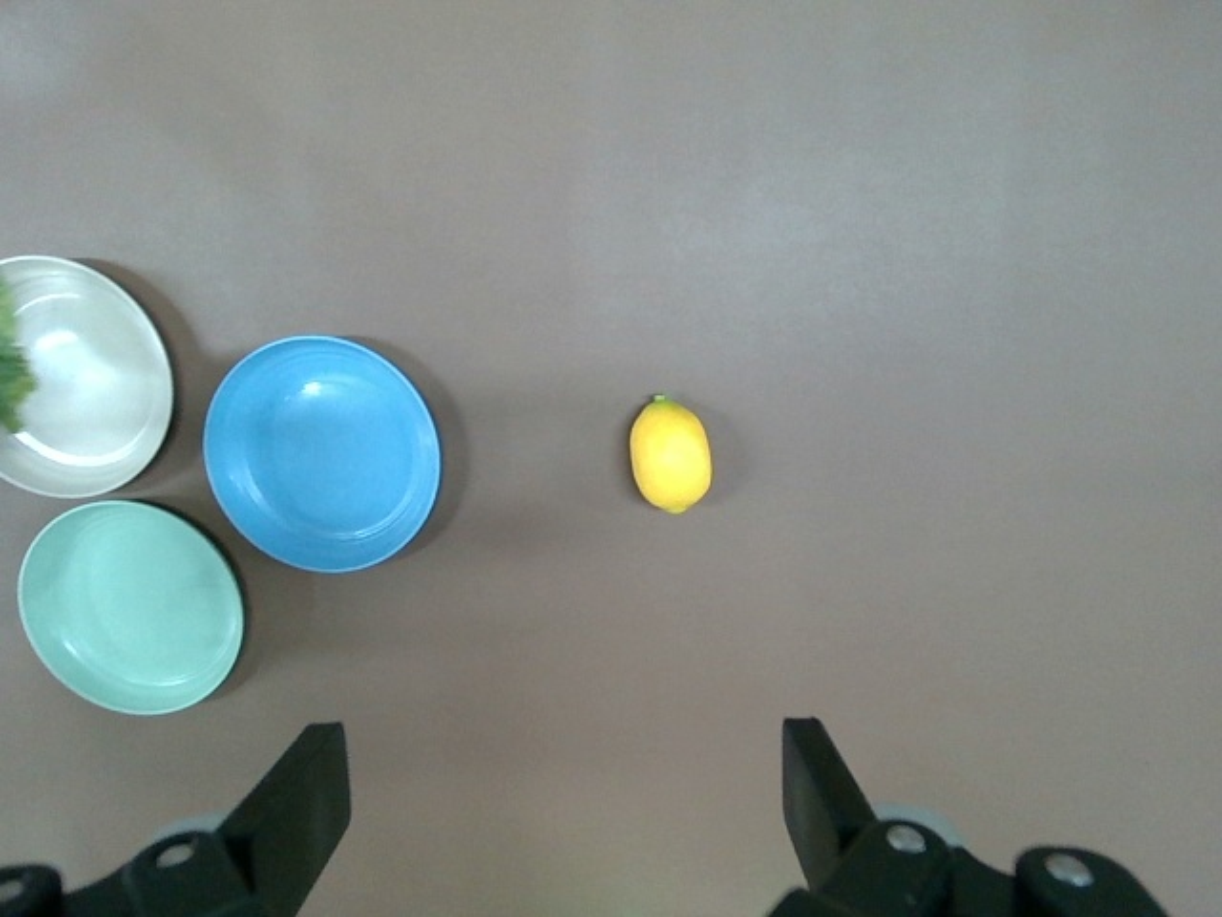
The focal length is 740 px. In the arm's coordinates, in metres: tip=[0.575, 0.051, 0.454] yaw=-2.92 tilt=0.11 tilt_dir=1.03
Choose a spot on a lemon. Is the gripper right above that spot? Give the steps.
Lemon: pixel (669, 440)
Spot straight below the gripper: (635, 438)
Offset right in the picture ~ 0.026 m
Offset up in the picture ~ 0.000 m
Picture right, in the arm's axes = (cos(yaw), sin(yaw)) = (cos(-2.92), sin(-2.92)) = (-0.976, -0.220)
Picture up, in the arm's axes = (-sin(yaw), cos(yaw)) = (0.220, -0.976)
Move = offset right * picture right + offset up * picture up = 0.026 * (-0.976, -0.220) + 0.000 * (0.220, -0.976) = (-0.025, -0.006) m
Goal = tip + move = (0.575, 0.051) + (-0.025, -0.006) = (0.550, 0.045) m
Distance to move = sqrt((-0.025)**2 + (-0.006)**2) = 0.026 m
Lined up (within 0.02 m)? 0.026 >= 0.02, so no
